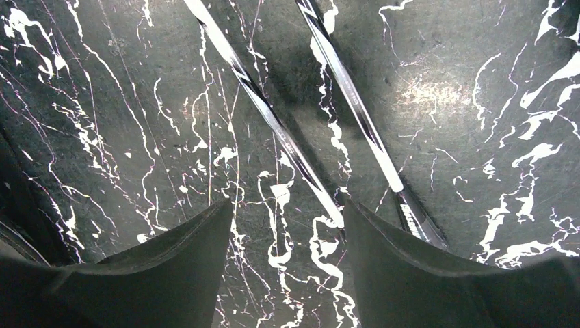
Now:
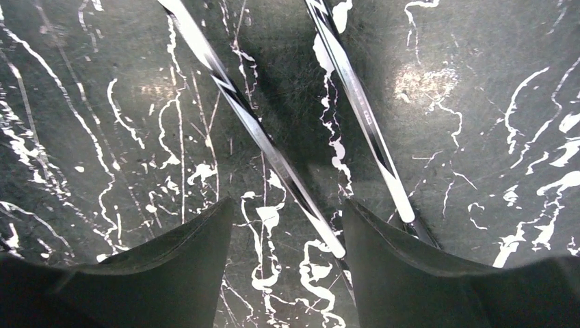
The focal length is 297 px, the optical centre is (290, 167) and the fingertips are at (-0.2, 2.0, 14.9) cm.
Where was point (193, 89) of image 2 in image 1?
[219, 84]
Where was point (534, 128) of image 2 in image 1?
[498, 105]
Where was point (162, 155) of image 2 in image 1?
[193, 140]
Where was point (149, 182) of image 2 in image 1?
[182, 165]
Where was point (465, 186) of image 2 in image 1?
[447, 161]
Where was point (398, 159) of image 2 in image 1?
[387, 137]
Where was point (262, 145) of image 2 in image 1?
[274, 129]
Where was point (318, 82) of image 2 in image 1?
[315, 73]
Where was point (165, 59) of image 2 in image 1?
[197, 61]
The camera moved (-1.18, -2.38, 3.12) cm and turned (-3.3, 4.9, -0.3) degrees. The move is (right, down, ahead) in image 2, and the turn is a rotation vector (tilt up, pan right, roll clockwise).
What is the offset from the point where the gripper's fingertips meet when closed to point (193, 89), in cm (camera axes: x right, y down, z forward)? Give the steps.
Match in image 1: (219, 84)
Lens distortion: small
Without the rotation = (219, 84) rotated by (3.3, -4.9, 0.3) degrees = (190, 62)
Parallax in y = 62 - 89 = -27 px
Pixels from centre = 62 - 167 = -105 px
Depth = (focal length · move down - pixels from centre · move ahead) / parallax = (297 · (-2.38) - (-105) · 3.12) / (-27) = (-706.86 - (-327.6)) / (-27) = -379.26 / (-27) = 14.0 cm
Right of the camera = (x - centre x) · depth / focal length = (193 - 290) · 14.0 / 297 = -4.6 cm
Down from the camera = (y - centre y) · depth / focal length = (89 - 167) · 14.0 / 297 = -3.7 cm
Offset = (right, down, depth) - fingertips = (-4.6, -3.7, 14.0) - (-0.2, 2.0, 14.9) = (-4.4, -5.7, -0.9) cm
Between the fingers? no
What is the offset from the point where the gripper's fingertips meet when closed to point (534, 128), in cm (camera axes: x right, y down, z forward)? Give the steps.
Match in image 1: (498, 105)
Lens distortion: small
Without the rotation = (498, 105) rotated by (3.3, -4.9, 0.3) degrees = (465, 92)
Parallax in x = 465 - 534 = -69 px
Pixels from centre = 465 - 290 = 175 px
Depth = (focal length · move right - pixels from centre · move ahead) / parallax = (297 · (-1.18) - 175 · 3.12) / (-69) = (-350.46 - 546) / (-69) = -896.46 / (-69) = 13.0 cm
Right of the camera ≈ 10.9 cm
Down from the camera ≈ -1.7 cm
Offset = (right, down, depth) - fingertips = (10.9, -1.7, 13.0) - (-0.2, 2.0, 14.9) = (11.1, -3.7, -1.9) cm
Between the fingers? no
